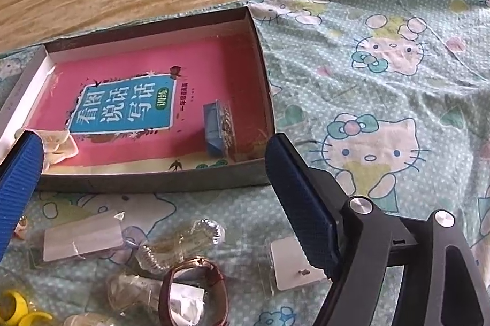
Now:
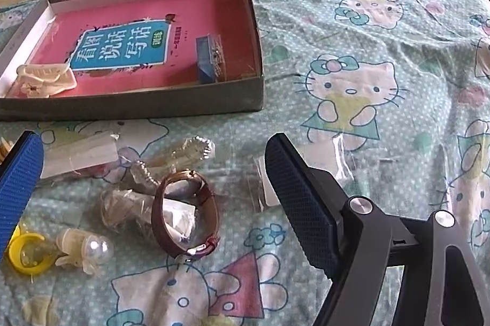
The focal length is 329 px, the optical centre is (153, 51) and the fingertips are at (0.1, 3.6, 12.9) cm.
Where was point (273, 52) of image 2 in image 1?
[287, 113]
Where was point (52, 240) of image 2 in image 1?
[60, 322]
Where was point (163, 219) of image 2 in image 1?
[171, 310]
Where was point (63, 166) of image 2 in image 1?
[66, 250]
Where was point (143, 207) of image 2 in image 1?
[150, 296]
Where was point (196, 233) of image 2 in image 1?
[205, 316]
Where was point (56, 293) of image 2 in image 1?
out of view
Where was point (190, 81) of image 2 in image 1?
[198, 151]
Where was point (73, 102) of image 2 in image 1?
[74, 180]
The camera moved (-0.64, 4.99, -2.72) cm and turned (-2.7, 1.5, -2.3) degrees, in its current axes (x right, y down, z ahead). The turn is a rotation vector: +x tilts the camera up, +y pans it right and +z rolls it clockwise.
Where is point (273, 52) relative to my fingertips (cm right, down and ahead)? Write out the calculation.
Same point in image 1: (287, 113)
Lens distortion: too large to triangulate
Estimated depth ≈ 32.8 cm
Right of the camera ≈ 12.5 cm
Down from the camera ≈ 0.1 cm
Offset = (right, down, depth) − fingertips = (12.5, 0.1, 32.8) − (0.1, 3.6, 12.9) = (12.4, -3.5, 19.9) cm
Would the fingertips close on that exact spot? no
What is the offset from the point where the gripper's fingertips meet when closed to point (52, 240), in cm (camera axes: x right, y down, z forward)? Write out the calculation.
Same point in image 1: (60, 322)
Lens distortion: too large to triangulate
Estimated depth ≈ 22.6 cm
Right of the camera ≈ -8.2 cm
Down from the camera ≈ 15.3 cm
Offset = (right, down, depth) − fingertips = (-8.2, 15.3, 22.6) − (0.1, 3.6, 12.9) = (-8.3, 11.7, 9.7) cm
Would the fingertips close on that exact spot? no
